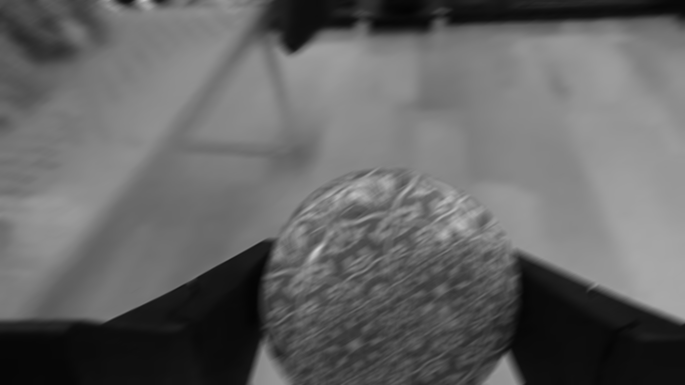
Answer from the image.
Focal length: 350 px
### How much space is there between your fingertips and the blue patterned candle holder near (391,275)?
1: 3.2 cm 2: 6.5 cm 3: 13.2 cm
1: 3.2 cm

